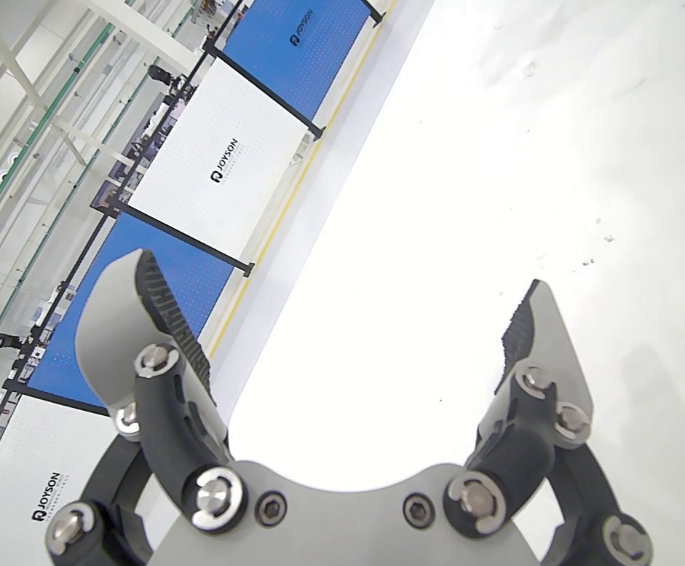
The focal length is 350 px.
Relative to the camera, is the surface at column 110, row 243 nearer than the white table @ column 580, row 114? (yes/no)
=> no
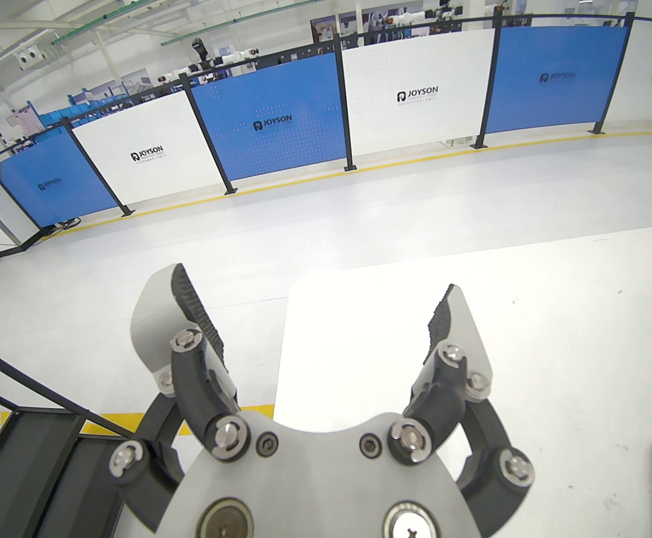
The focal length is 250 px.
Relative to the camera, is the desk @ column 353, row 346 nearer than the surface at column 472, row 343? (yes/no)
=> no
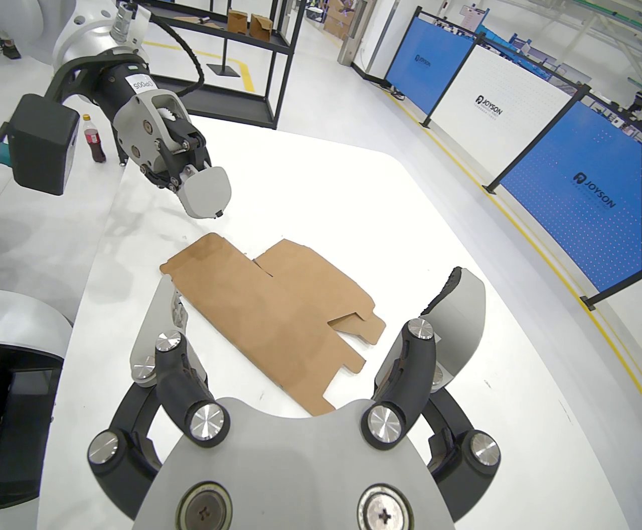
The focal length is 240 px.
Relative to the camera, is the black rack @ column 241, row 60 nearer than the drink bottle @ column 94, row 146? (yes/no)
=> no
